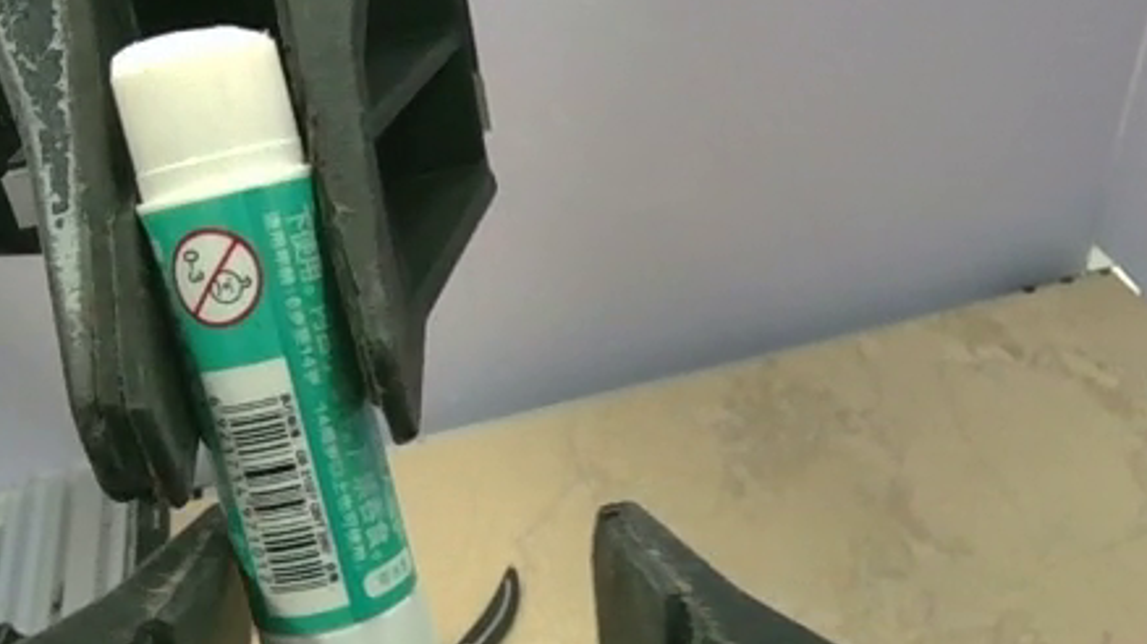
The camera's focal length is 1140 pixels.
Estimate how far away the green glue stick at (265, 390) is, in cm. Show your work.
True span: about 1.7 cm
Edges: (199, 409), (355, 365)
Span in the image = sqrt((355 - 199)^2 + (409 - 365)^2) = 162 px
Depth = focal length * true span / span in the image = 1140 * 1.7 / 162 = 12.0 cm
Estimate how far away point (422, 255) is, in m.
0.16
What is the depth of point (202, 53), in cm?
11.1
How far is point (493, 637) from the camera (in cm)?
66.8
